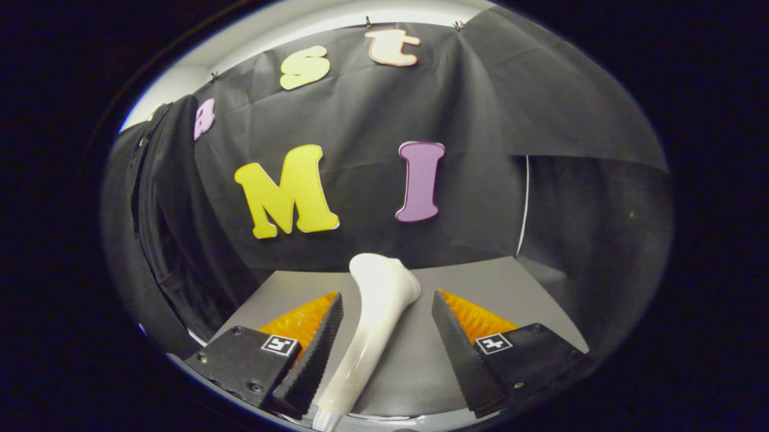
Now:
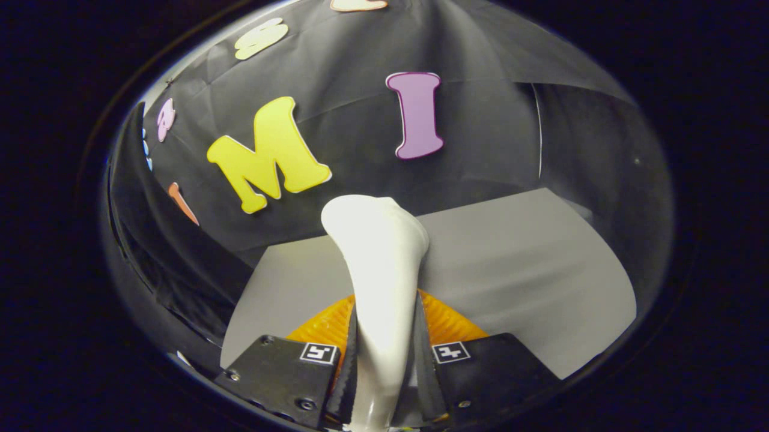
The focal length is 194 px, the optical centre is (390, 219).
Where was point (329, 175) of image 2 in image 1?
[337, 224]
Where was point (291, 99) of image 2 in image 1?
[319, 149]
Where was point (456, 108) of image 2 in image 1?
[455, 180]
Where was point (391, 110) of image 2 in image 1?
[398, 177]
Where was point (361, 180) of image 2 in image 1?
[363, 233]
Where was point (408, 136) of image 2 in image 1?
[408, 202]
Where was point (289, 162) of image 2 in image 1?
[306, 205]
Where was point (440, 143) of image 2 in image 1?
[435, 210]
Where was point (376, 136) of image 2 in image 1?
[383, 198]
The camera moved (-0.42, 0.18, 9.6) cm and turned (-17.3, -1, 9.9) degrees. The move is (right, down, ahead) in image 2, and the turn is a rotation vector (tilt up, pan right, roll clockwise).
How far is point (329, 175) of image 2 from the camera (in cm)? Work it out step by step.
Match in image 1: (337, 224)
Lens distortion: too large to triangulate
Estimated depth ~ 52.8 cm
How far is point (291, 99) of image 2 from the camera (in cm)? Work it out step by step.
Match in image 1: (319, 149)
Lens distortion: too large to triangulate
Estimated depth ~ 36.6 cm
